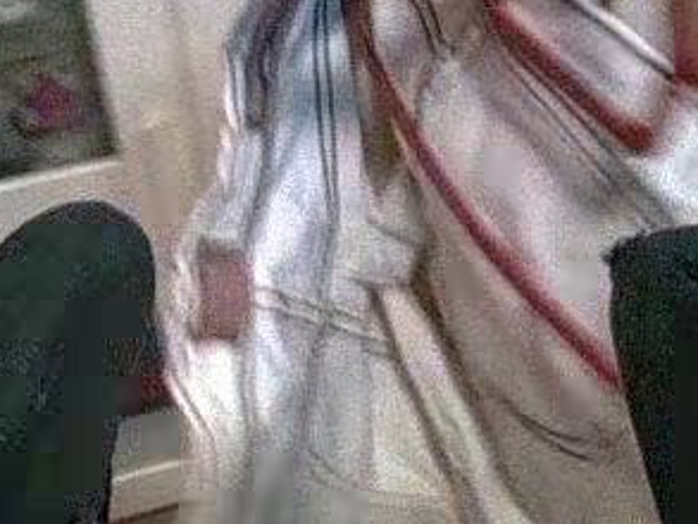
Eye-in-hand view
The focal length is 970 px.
Between pixel (358, 58) and pixel (663, 513), the nearer to the camera turns out to be pixel (663, 513).
The distance from the camera to pixel (530, 27) is 263mm.
Relative to the camera, pixel (389, 98) sits at a depth of 293mm.
